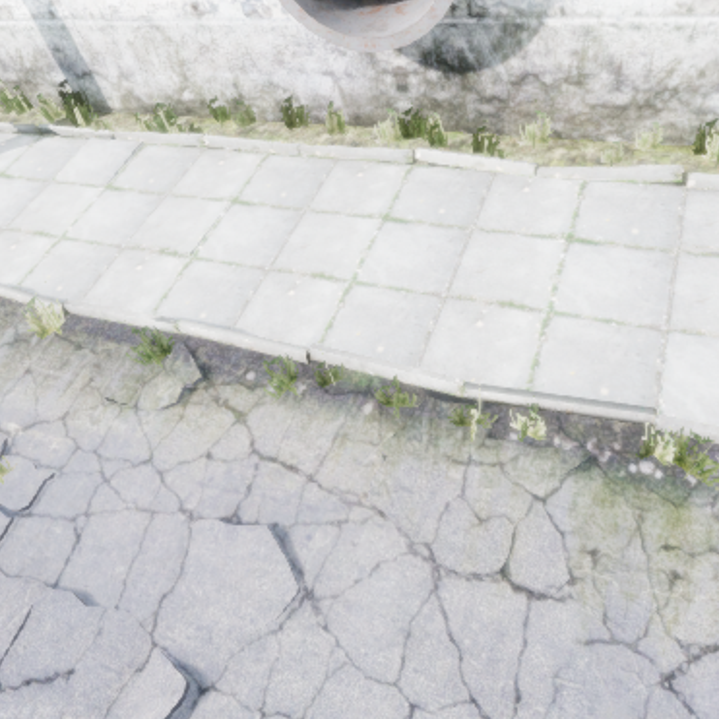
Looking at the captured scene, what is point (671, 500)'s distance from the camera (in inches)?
175

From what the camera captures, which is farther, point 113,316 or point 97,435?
point 113,316

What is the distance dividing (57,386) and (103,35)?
5.27m

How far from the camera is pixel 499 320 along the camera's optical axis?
5.78m

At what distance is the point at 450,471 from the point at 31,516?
361 centimetres

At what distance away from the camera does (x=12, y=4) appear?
8.78 metres

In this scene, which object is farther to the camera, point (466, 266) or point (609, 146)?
point (609, 146)

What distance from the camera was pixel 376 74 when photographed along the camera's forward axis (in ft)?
24.8

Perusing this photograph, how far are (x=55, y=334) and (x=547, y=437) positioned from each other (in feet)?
17.1

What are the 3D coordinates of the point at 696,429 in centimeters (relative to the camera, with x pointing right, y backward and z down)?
(253, -461, 53)

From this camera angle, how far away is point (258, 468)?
207 inches

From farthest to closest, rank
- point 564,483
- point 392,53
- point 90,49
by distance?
point 90,49 → point 392,53 → point 564,483

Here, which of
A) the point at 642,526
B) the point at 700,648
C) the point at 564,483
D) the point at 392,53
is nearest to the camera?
the point at 700,648

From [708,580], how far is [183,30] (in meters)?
8.34

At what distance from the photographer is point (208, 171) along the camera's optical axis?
821 centimetres

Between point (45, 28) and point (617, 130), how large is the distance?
785 centimetres

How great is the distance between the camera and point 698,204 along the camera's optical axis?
20.4ft

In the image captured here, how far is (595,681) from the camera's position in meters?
3.84

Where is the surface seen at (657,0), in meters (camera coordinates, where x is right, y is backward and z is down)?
(2.82, -5.87, -3.37)

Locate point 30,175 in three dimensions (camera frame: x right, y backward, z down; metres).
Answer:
(-4.70, -8.97, -2.62)

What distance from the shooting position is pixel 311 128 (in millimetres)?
8404

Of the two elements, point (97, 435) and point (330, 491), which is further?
point (97, 435)

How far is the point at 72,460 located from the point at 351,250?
3.45 m
